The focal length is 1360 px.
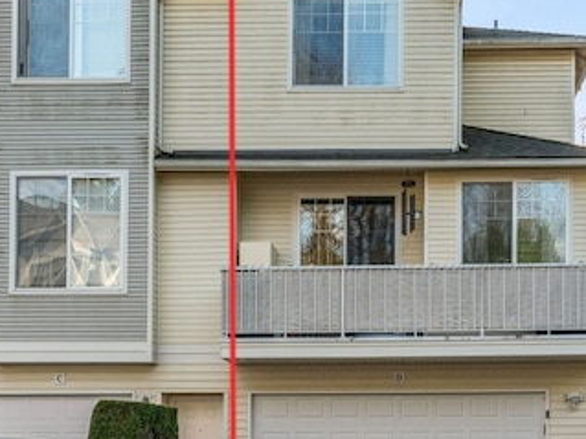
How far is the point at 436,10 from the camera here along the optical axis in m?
20.1

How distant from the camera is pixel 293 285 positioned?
18.9 metres

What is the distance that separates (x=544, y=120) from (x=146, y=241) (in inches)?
257

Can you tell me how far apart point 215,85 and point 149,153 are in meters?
1.48

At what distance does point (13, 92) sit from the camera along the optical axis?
20058 millimetres

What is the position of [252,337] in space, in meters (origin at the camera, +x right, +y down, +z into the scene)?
(-0.56, 1.63, 18.96)

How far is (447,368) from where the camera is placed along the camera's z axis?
19669mm

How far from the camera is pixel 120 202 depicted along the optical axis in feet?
65.1

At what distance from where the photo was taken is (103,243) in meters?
19.9

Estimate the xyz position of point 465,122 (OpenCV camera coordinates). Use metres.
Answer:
(2.73, -1.54, 21.40)

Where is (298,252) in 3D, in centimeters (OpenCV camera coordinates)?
(8, 49, 2037)

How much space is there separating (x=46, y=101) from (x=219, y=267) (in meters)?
3.52

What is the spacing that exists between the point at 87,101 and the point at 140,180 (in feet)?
4.68

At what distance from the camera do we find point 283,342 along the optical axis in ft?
61.8

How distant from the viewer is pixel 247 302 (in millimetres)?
19007

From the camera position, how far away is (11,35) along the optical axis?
20008 millimetres

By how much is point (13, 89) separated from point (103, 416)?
691 centimetres

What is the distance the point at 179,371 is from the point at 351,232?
3.29m
